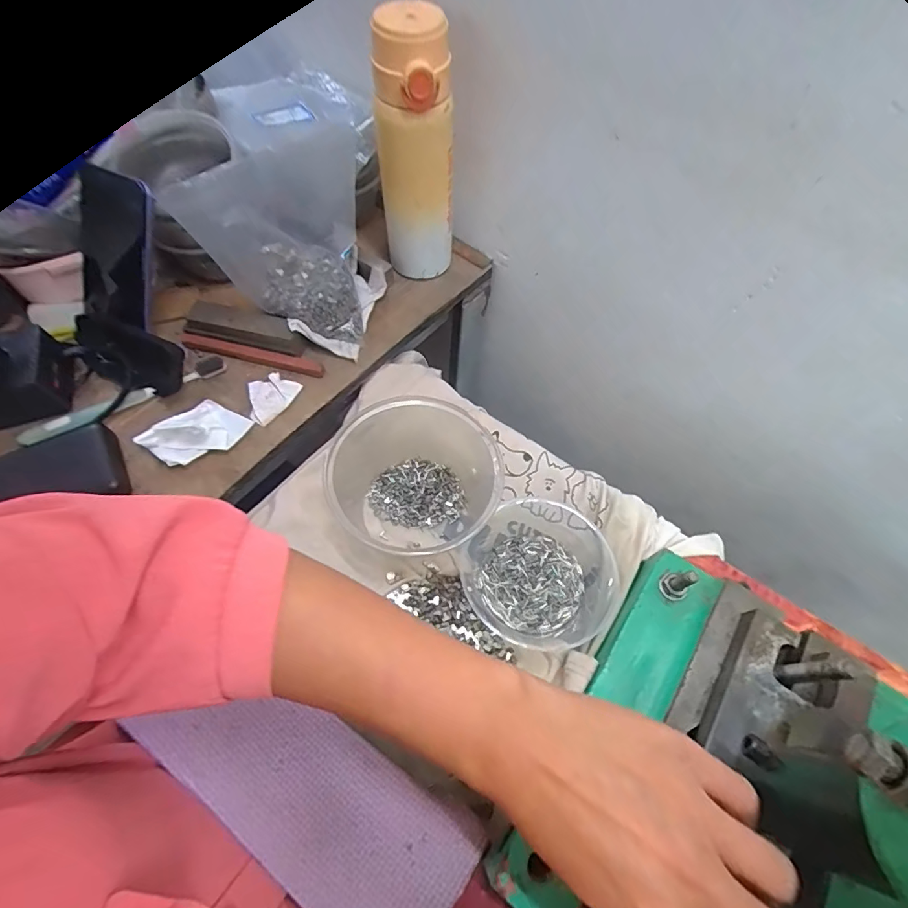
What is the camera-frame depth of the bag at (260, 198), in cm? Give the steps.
Edges: (305, 85), (306, 335)
Physical span across the view: about 23.2 cm
Apparent span = sqrt((306 - 305)^2 + (335 - 85)^2) = 250 px
Focal length: about 470 px
Distance = focal length * physical span / apparent span = 470 * 23.2 / 250 = 43.6 cm
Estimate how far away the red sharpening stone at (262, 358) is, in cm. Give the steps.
Edges: (181, 340), (325, 371)
Physical span across the view: about 14.4 cm
Apparent span = sqrt((325 - 181)^2 + (371 - 340)^2) = 147 px
Distance = focal length * physical span / apparent span = 470 * 14.4 / 147 = 46.0 cm
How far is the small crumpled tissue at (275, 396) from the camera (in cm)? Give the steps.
Edges: (253, 421), (298, 382)
Physical span across the view: about 5.6 cm
Apparent span = sqrt((298 - 253)^2 + (421 - 382)^2) = 60 px
Distance = focal length * physical span / apparent span = 470 * 5.6 / 60 = 43.9 cm
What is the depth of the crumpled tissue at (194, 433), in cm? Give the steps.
Edges: (133, 442), (255, 423)
Physical span across the view: about 10.8 cm
Apparent span = sqrt((255 - 133)^2 + (442 - 423)^2) = 123 px
Distance = focal length * physical span / apparent span = 470 * 10.8 / 123 = 41.3 cm
